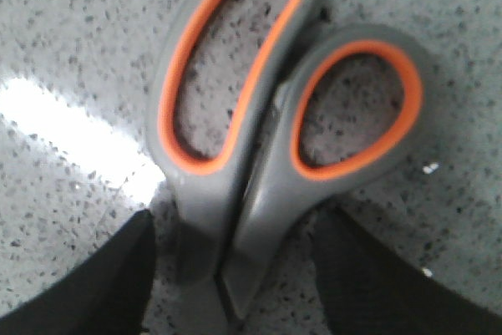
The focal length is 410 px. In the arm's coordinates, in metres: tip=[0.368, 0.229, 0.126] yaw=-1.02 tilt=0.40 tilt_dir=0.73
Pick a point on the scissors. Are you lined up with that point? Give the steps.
Scissors: pixel (218, 210)
Spot straight below the gripper: (240, 234)
Gap right in the image ≈ -0.006 m
Gap up in the image ≈ 0.007 m
Image right, in the arm's axes = (cos(yaw), sin(yaw)) = (cos(-1.02), sin(-1.02)) = (0.523, -0.852)
Image up, in the arm's axes = (-sin(yaw), cos(yaw)) = (0.852, 0.523)
Move = gap right · image right + gap up · image up = -0.006 · (0.523, -0.852) + 0.007 · (0.852, 0.523) = (0.003, 0.009) m
Goal = tip + move = (0.368, 0.229) + (0.003, 0.009) = (0.371, 0.238) m
Distance to move = √(0.003² + 0.009²) = 0.009 m
Lined up (within 0.02 m)? 0.009 < 0.02, so yes
